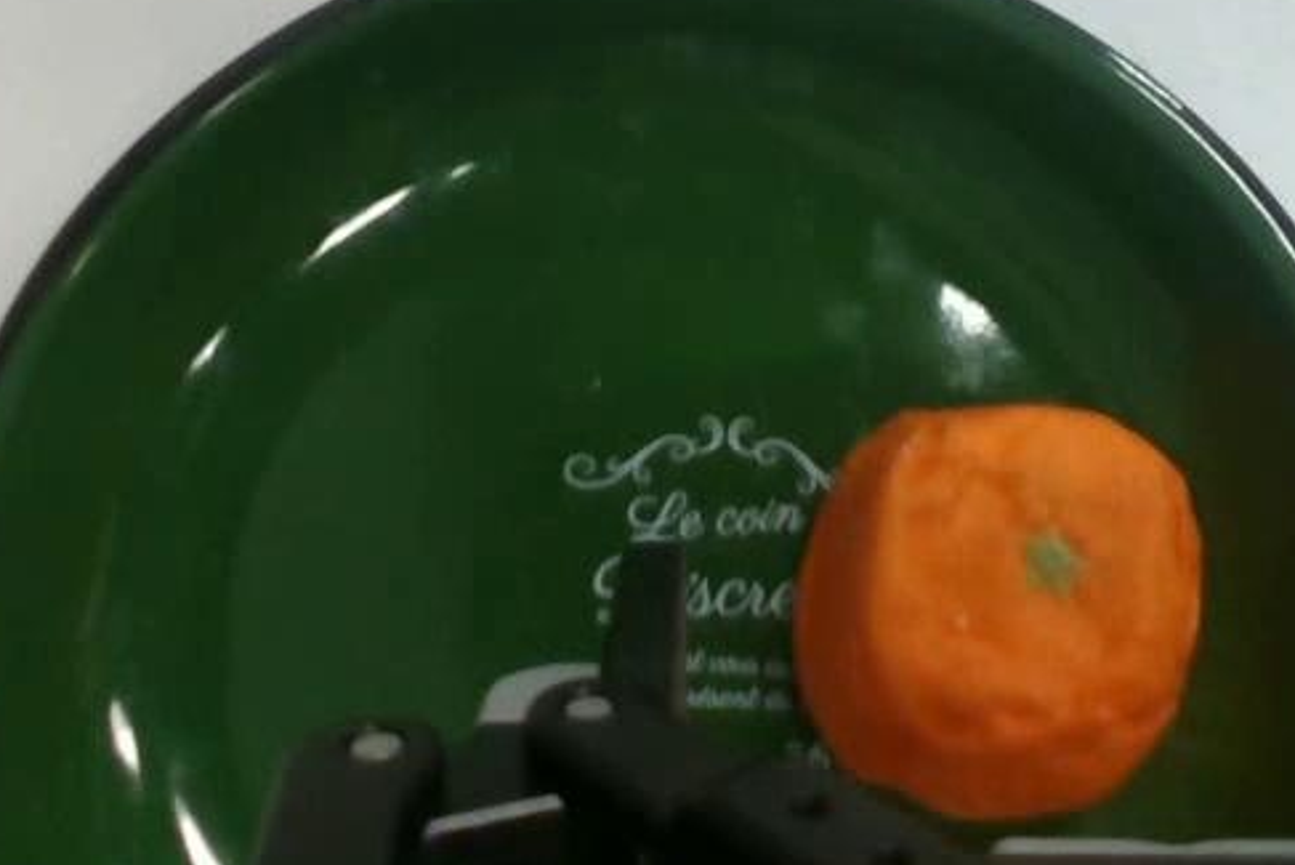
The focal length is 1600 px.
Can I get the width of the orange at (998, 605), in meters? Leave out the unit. 0.062
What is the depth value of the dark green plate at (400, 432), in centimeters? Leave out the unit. 27.4
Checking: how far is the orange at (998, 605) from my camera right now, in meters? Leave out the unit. 0.219
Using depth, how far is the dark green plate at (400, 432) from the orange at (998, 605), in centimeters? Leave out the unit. 11.0
